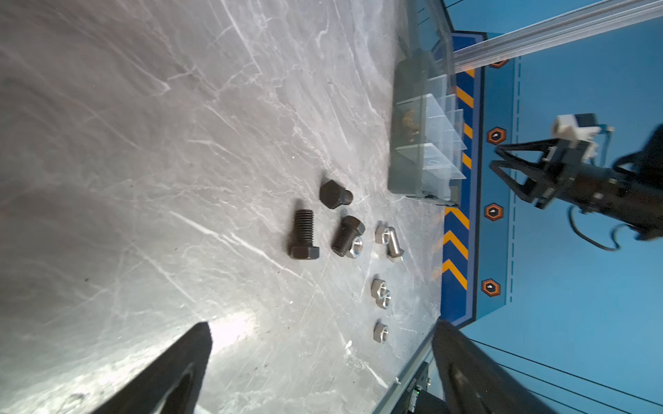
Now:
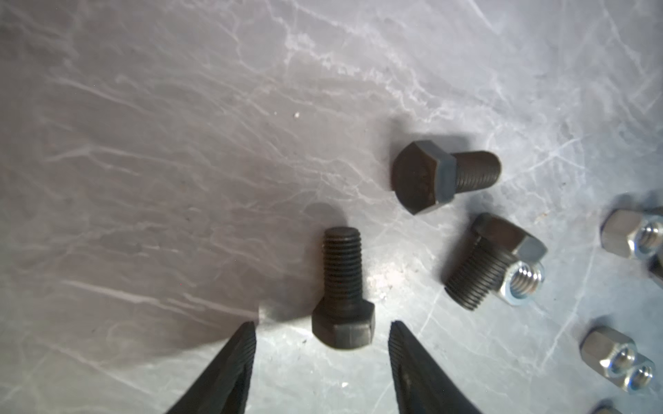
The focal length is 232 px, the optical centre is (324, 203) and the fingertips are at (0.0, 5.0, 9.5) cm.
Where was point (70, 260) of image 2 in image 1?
[179, 199]
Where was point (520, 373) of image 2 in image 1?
[353, 301]
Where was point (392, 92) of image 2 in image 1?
[322, 160]
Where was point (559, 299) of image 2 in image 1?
[365, 263]
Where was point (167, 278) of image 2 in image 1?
[225, 221]
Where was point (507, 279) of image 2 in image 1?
[353, 245]
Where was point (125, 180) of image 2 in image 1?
[222, 163]
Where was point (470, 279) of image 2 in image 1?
[343, 242]
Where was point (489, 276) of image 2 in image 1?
[349, 240]
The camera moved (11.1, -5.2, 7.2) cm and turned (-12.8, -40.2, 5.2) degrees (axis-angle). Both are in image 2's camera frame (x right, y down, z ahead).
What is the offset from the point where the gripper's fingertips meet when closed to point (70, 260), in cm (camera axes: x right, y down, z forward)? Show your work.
Match in image 1: (179, 199)
Lens distortion: small
Without the rotation = (179, 199) rotated by (12.8, 40.2, -5.2) degrees = (355, 153)
Parallax in x = 355 - 70 = 285 px
Pixels from centre = 355 - 324 = 31 px
Depth = (focal length × move right - pixels from centre × move ahead) / parallax = (232 × 11.1 - 31 × 7.2) / 285 = (2575.2 - 223.2) / 285 = 2352 / 285 = 8.3 cm
Right of the camera = (x - centre x) × depth / focal length = (70 - 324) × 8.3 / 232 = -9.1 cm
Down from the camera = (y - centre y) × depth / focal length = (260 - 203) × 8.3 / 232 = 2.0 cm
From the fingertips = (right, down, depth) - fingertips = (-9.1, 2.0, 8.3) - (0.0, 5.0, 9.5) = (-9.1, -3.0, -1.2) cm
Between the fingers? no
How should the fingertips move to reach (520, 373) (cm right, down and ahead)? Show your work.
Match in image 1: (353, 301)
Lens distortion: small
Without the rotation = (353, 301) rotated by (12.8, 40.2, -5.2) degrees = (574, 259)
Parallax in y = 259 - 373 = -114 px
Pixels from centre = 259 - 203 = 56 px
Depth = (focal length × move down - pixels from centre × move ahead) / parallax = (232 × (-5.2) - 56 × 7.2) / (-114) = (-1206.4 - 403.2) / (-114) = -1609.6 / (-114) = 14.1 cm
Right of the camera ≈ 12.0 cm
Down from the camera ≈ 9.7 cm
From the fingertips = (right, down, depth) - fingertips = (12.0, 9.7, 14.1) - (0.0, 5.0, 9.5) = (12.0, 4.7, 4.6) cm
Between the fingers? no
